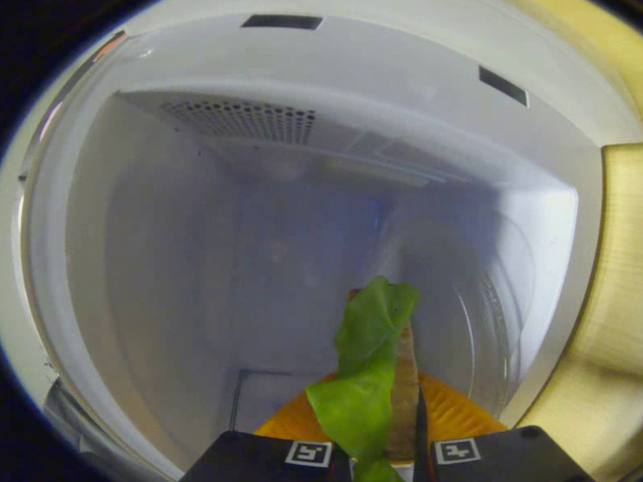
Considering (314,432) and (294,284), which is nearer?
(314,432)

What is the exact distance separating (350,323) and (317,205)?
0.226m

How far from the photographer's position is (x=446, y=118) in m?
0.075

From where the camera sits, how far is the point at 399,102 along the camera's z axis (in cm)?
7.4

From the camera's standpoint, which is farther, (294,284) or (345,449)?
(294,284)

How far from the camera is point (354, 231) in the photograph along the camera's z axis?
326mm

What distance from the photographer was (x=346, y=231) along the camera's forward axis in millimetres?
326

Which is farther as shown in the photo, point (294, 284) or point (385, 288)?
point (294, 284)

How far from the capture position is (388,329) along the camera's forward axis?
0.107m

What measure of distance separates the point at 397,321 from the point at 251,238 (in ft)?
0.795

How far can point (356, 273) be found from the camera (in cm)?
33.0

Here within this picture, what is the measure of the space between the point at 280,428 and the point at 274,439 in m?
0.015

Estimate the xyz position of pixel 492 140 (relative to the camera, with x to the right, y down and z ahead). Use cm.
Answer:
(6.2, -4.7, 7.7)

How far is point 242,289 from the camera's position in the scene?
32.1cm

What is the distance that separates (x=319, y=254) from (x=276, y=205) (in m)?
0.088

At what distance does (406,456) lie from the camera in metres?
0.056

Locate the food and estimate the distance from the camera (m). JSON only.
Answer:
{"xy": [375, 370], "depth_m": 0.092}

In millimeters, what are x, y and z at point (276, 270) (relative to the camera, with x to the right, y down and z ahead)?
(-58, 41, 325)
